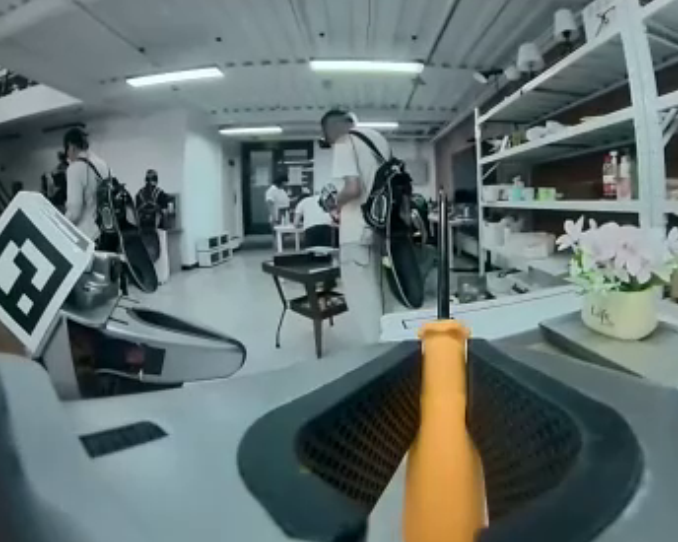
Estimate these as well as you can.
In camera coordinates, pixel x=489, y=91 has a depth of 3.1 m.
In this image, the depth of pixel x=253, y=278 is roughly 4.5 m.
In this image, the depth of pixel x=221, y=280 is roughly 4.5 m.
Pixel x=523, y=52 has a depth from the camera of 1.4 m.
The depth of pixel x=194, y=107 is 4.8 m.
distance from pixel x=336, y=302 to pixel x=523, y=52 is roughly 2.3 m
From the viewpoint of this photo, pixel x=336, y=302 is 2.3 m away.
